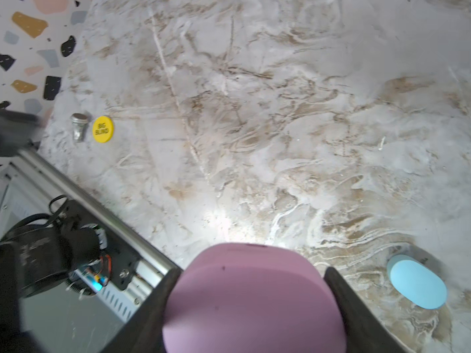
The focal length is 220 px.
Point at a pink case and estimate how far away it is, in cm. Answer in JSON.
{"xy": [251, 285], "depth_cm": 7.1}
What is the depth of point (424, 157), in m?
0.283
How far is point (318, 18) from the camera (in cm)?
33.1
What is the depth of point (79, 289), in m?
0.433
